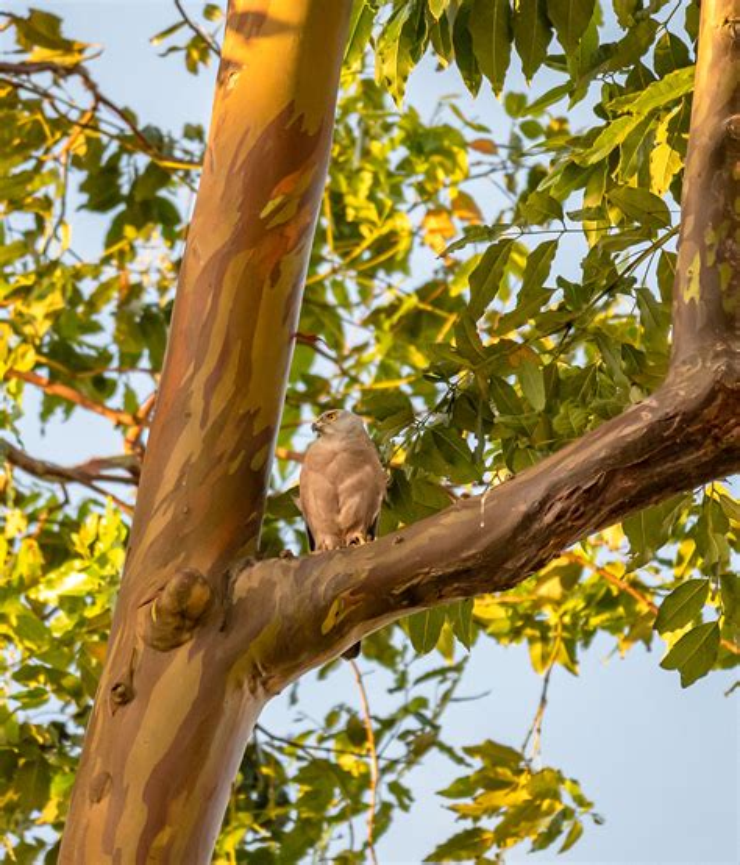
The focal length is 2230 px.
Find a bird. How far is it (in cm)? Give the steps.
Position in the image: (342, 484)
Opposite edges: (339, 409), (342, 656)
Size in pixels = √((342 - 339)² + (656 - 409)²) = 247 px
Physical size ≈ 27.5 cm
Distance from the camera = focal length × physical size / size in pixels = 2230 × 27.5 / 247 = 248.3 cm
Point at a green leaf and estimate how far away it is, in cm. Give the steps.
Position in the image: (656, 94)
Opposite edges: (609, 110), (692, 77)
Size in pixels = √((692 - 609)² + (110 - 77)²) = 89 px
Physical size ≈ 9.8 cm
Distance from the camera = focal length × physical size / size in pixels = 2230 × 9.8 / 89 = 245.6 cm
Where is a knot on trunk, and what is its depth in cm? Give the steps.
Position in the image: (178, 609)
Opposite edges: (153, 647), (202, 575)
Size in pixels = √((202 - 153)² + (647 - 575)²) = 87 px
Physical size ≈ 8.7 cm
Distance from the camera = focal length × physical size / size in pixels = 2230 × 8.7 / 87 = 223.0 cm
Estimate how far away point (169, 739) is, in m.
2.199
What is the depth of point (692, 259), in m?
2.187
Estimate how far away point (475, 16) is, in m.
2.571
